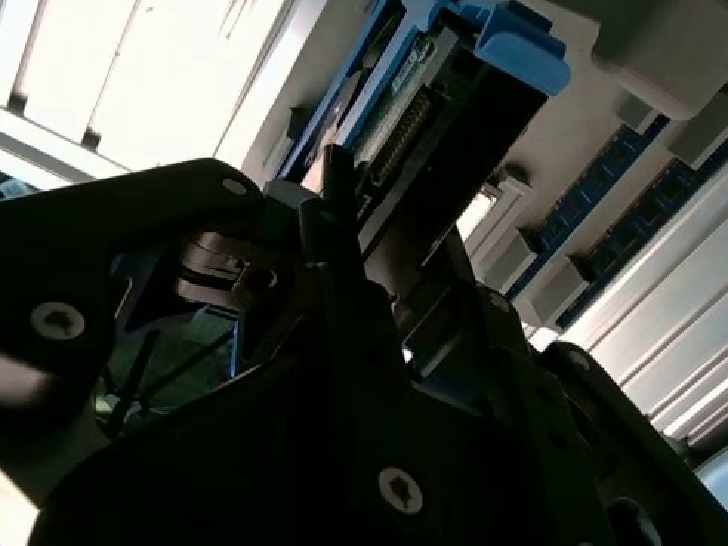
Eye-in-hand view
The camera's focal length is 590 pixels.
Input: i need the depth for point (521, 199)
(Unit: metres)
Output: 0.306 metres
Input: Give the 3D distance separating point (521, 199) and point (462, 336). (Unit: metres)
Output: 0.202 metres
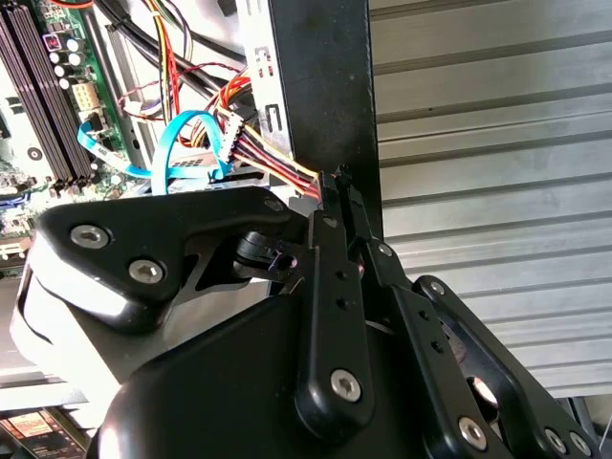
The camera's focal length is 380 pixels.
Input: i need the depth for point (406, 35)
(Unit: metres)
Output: 0.295 metres
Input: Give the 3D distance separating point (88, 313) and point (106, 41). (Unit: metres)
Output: 0.293 metres
